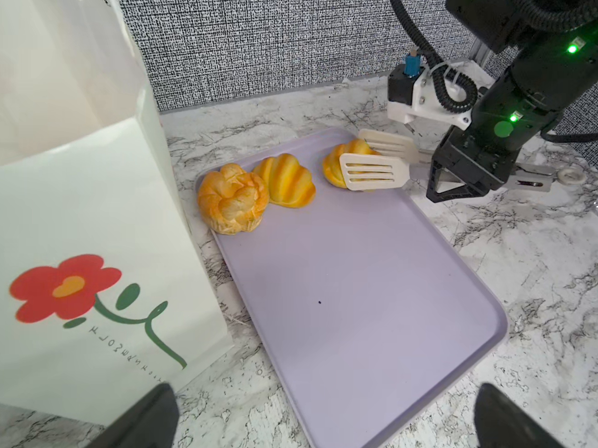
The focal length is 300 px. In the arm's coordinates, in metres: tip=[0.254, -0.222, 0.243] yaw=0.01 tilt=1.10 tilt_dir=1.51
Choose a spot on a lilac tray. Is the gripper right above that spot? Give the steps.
Lilac tray: pixel (345, 301)
Going straight down, the gripper lands at: (287, 440)
Offset right in the image ≈ 0.060 m
Offset up in the image ≈ 0.127 m
Image right, in the arm's axes = (cos(yaw), sin(yaw)) = (cos(0.01), sin(0.01)) = (1.000, 0.010)
Image up, in the arm's axes = (-sin(yaw), cos(yaw)) = (-0.010, 1.000)
Move = offset right · image right + offset up · image up = 0.060 · (1.000, 0.010) + 0.127 · (-0.010, 1.000) = (0.059, 0.128) m
Goal = tip + move = (0.254, -0.222) + (0.059, 0.128) = (0.313, -0.094) m
Distance to move = √(0.059² + 0.128²) = 0.141 m
Lined up (within 0.02 m)? 0.141 ≥ 0.02, so no
